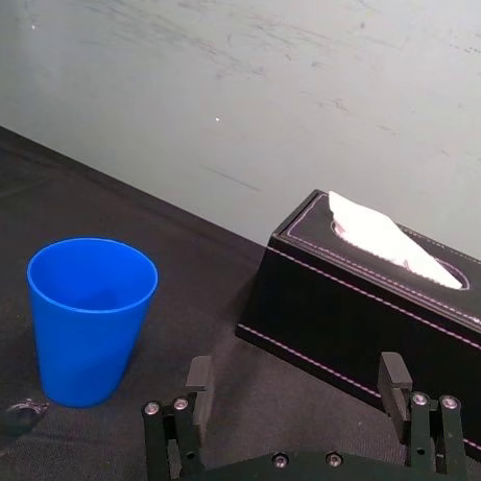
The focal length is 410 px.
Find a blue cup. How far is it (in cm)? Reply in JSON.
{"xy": [91, 319], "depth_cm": 19.0}
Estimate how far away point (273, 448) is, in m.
0.251
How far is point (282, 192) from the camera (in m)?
0.702
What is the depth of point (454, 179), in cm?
60.4
